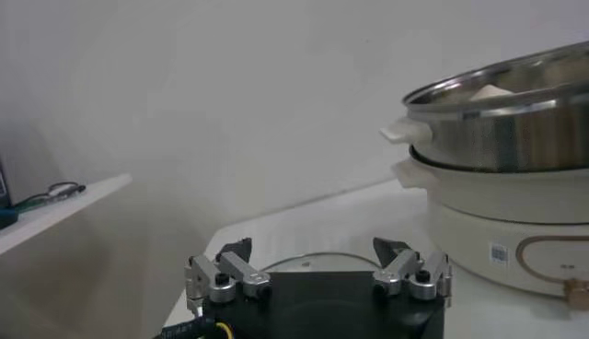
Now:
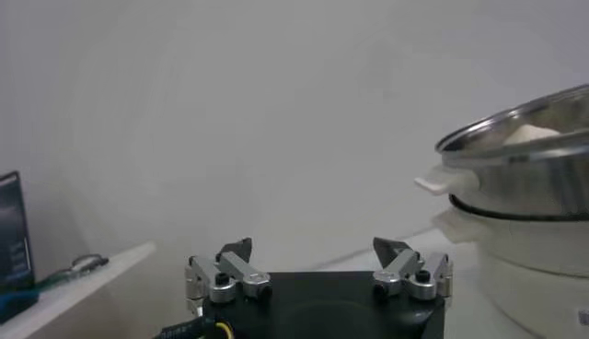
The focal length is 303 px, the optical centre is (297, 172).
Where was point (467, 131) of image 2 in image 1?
[435, 87]
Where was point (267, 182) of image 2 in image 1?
[244, 123]
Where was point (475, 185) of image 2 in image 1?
[428, 137]
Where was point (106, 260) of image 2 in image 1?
[83, 187]
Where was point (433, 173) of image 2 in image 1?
[396, 124]
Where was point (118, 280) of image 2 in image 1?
[95, 208]
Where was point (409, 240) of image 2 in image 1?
[374, 187]
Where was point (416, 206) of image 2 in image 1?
[385, 156]
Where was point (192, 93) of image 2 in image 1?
[169, 23]
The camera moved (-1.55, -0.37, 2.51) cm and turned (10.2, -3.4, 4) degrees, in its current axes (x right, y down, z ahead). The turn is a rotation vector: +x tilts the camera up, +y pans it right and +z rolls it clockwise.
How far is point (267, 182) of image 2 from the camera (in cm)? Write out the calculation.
Match in image 1: (244, 123)
Lens distortion: small
With the camera's turn undone = (244, 123) rotated by (-10.2, 3.4, -4) degrees = (262, 181)
Parallax in x = 262 - 267 = -5 px, too small to triangulate
Depth ~ 69.3 cm
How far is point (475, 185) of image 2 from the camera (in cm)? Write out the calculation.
Match in image 1: (428, 137)
Lens distortion: small
With the camera's turn undone = (428, 137) rotated by (-10.2, 3.4, -4) degrees = (448, 181)
Parallax in x = 448 - 475 = -27 px
Pixels from centre = 448 - 297 = 151 px
Depth = (focal length * move right - pixels from centre * move ahead) / parallax = (303 * (-1.55) - 151 * 2.51) / (-27) = (-469.65 - 379.01) / (-27) = -848.66 / (-27) = 31.4 cm
